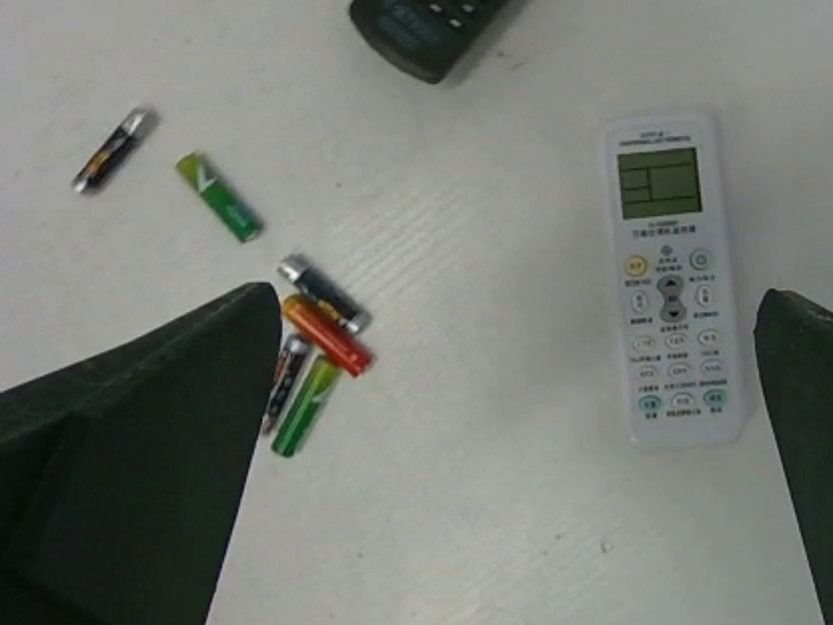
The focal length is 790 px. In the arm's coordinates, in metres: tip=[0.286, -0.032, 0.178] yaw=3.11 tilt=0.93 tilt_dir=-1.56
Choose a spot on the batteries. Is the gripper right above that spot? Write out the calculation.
Batteries: at (325, 335)
Spot straight below the gripper: (540, 277)
Offset right in the image: about -0.086 m
Offset up in the image: about -0.024 m
Image right, in the arm's axes = (cos(yaw), sin(yaw)) = (cos(3.11), sin(3.11)) = (-1.000, 0.032)
Image up, in the arm's axes = (-sin(yaw), cos(yaw)) = (-0.032, -1.000)
Move = offset right * image right + offset up * image up = -0.086 * (-1.000, 0.032) + (-0.024) * (-0.032, -1.000) = (0.087, 0.021) m
Target = tip + move = (0.286, -0.032) + (0.087, 0.021) = (0.373, -0.011) m
Distance to move = sqrt(0.087^2 + 0.021^2) = 0.089 m
Lined up (within 0.02 m)? 0.089 >= 0.02, so no
